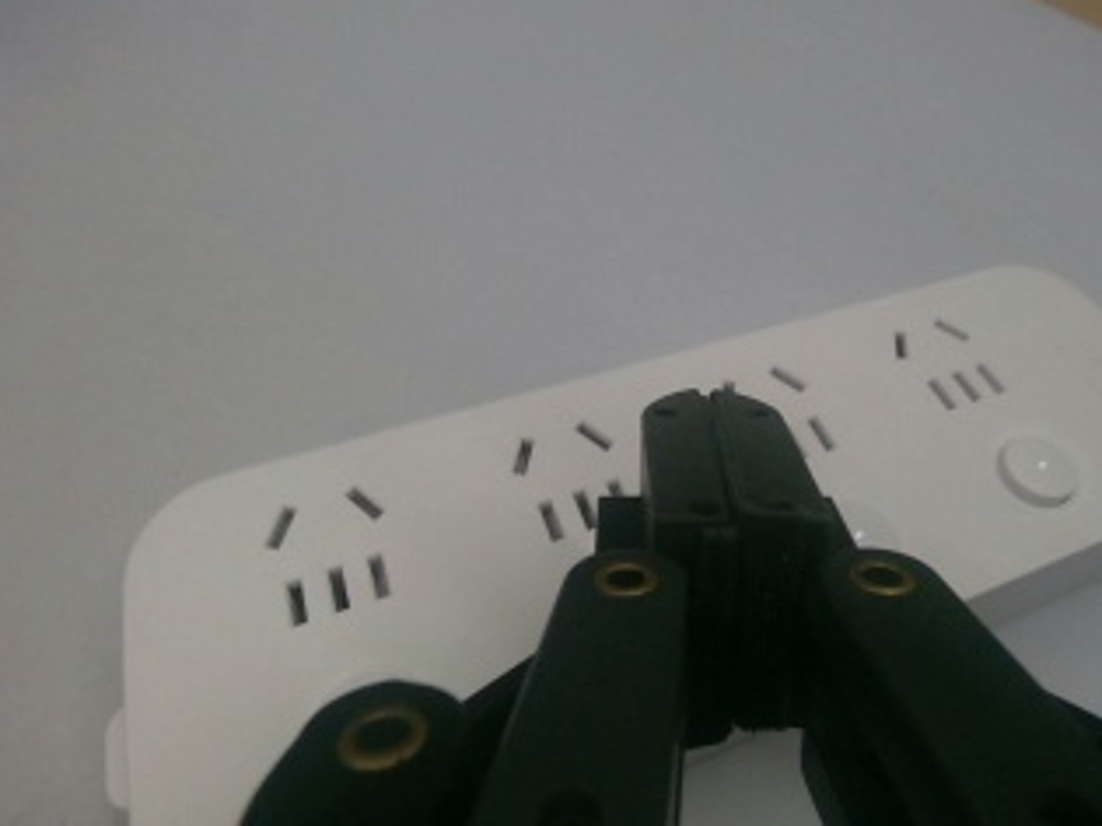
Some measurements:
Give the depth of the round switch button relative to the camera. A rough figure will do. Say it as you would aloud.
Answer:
Fifteen centimetres
